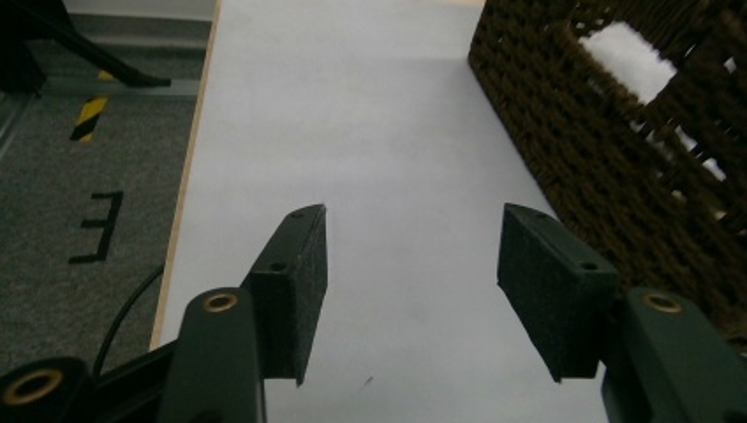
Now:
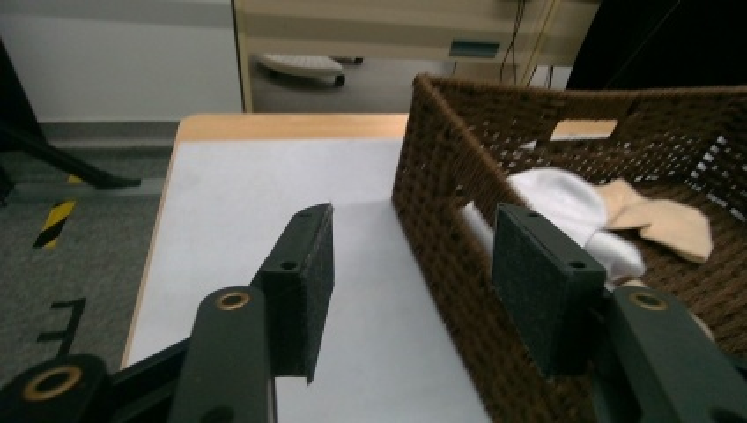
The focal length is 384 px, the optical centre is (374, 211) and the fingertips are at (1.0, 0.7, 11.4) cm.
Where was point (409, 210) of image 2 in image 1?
[494, 60]
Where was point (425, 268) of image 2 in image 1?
[512, 122]
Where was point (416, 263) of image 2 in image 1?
[499, 120]
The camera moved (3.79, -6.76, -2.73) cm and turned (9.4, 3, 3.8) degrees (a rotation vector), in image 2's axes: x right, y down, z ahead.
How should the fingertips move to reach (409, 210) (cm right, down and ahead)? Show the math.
Match in image 1: (494, 60)
Lens distortion: small
Corrected for the turn = (494, 60) rotated by (-9.4, -3, -3.8) degrees = (459, 124)
Disparity in y = 124 - 210 = -86 px
Pixels from centre = 124 - 211 = -87 px
Depth = (focal length * move down - pixels from centre * move ahead) / disparity = (384 * (-6.76) - (-87) * (-2.73)) / (-86) = (-2595.84 - 237.51) / (-86) = -2833.35 / (-86) = 32.9 cm
Right of the camera = (x - centre x) * depth / focal length = (409 - 374) * 32.9 / 384 = 3.0 cm
Down from the camera = (y - centre y) * depth / focal length = (210 - 211) * 32.9 / 384 = -0.1 cm
From the fingertips = (right, down, depth) - fingertips = (3.0, -0.1, 32.9) - (1.0, 0.7, 11.4) = (2.0, -0.8, 21.5) cm
Between the fingers? no
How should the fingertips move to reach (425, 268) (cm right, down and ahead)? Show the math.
Match in image 1: (512, 122)
Lens distortion: small
Corrected for the turn = (512, 122) rotated by (-9.4, -3, -3.8) degrees = (483, 180)
Disparity in y = 180 - 268 = -88 px
Pixels from centre = 180 - 211 = -31 px
Depth = (focal length * move down - pixels from centre * move ahead) / disparity = (384 * (-6.76) - (-31) * (-2.73)) / (-88) = (-2595.84 - 84.63) / (-88) = -2680.47 / (-88) = 30.5 cm
Right of the camera = (x - centre x) * depth / focal length = (425 - 374) * 30.5 / 384 = 4.1 cm
Down from the camera = (y - centre y) * depth / focal length = (268 - 211) * 30.5 / 384 = 4.5 cm
From the fingertips = (right, down, depth) - fingertips = (4.1, 4.5, 30.5) - (1.0, 0.7, 11.4) = (3.1, 3.8, 19.1) cm
Between the fingers? no
